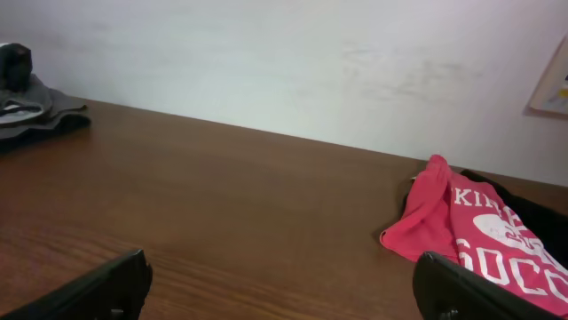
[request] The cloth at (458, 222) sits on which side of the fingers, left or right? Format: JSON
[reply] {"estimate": "right"}
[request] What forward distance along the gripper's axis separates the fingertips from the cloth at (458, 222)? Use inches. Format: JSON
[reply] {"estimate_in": 8.9}
